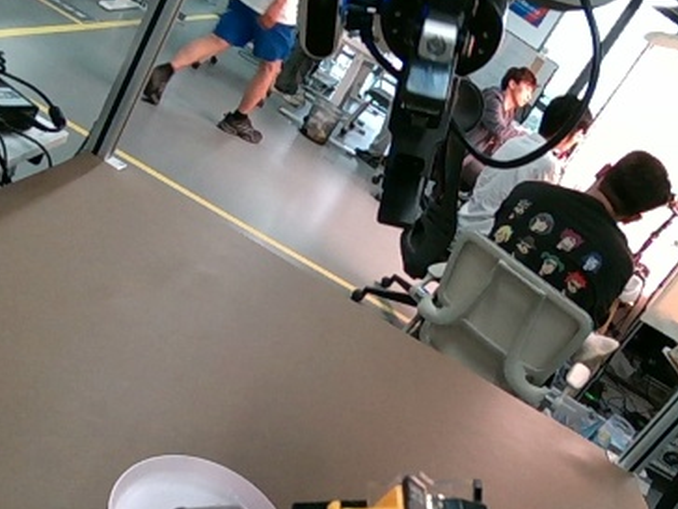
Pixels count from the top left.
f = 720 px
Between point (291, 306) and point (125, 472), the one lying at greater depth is point (291, 306).
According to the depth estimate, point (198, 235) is 1.3 m from the camera.
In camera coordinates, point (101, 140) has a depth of 1.3 m.
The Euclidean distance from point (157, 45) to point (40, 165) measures 0.3 m.
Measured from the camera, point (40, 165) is 1.3 m away.
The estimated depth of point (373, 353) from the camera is 1.3 m.
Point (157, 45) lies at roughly 1.3 m from the camera.
